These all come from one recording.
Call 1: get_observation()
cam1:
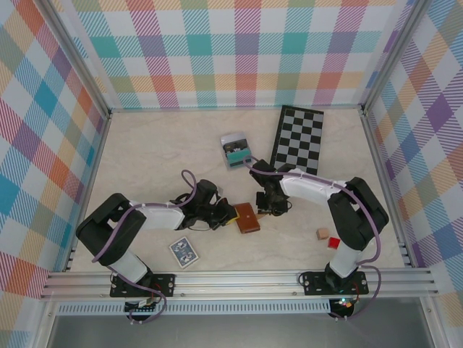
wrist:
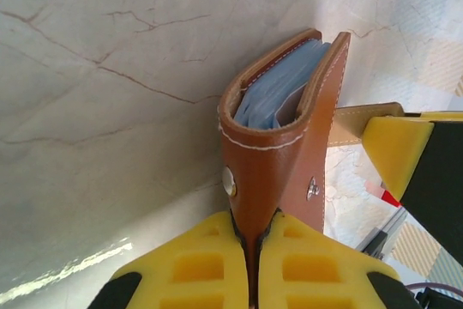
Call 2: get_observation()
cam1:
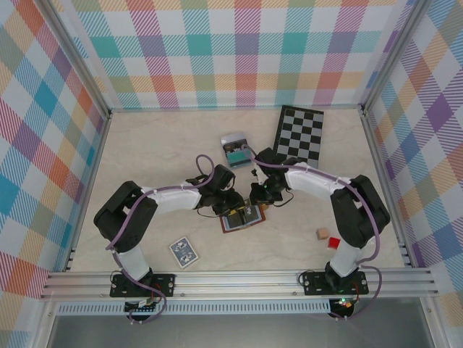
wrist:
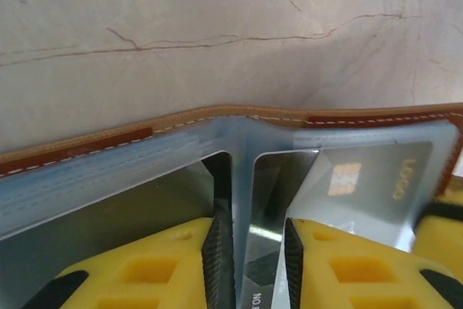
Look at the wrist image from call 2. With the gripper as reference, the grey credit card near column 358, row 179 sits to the right.
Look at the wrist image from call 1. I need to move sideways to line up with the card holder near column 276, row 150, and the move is 0.005 meters right.
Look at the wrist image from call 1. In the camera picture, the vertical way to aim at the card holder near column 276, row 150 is up.
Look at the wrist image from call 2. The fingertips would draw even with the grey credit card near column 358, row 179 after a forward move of 0.009 meters.
